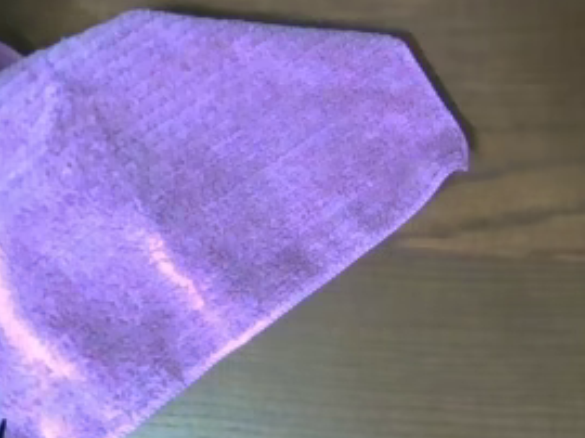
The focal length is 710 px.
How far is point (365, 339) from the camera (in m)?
0.334
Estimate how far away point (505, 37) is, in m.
0.360
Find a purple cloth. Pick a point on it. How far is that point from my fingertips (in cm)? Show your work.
Where the fingertips would meet: at (314, 418), depth ≈ 9.5 cm
Purple cloth: at (98, 207), depth ≈ 32.6 cm
Forward = object depth − fingertip depth = 32.6 − 9.5 = 23.1 cm
Right of the fingertips ≈ -10.1 cm
Down from the fingertips ≈ -1.3 cm
Total distance = √(forward² + right² + down²) = √(23.1² + (-10.1)² + (-1.3)²) = 25.2 cm
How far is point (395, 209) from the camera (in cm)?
33.6
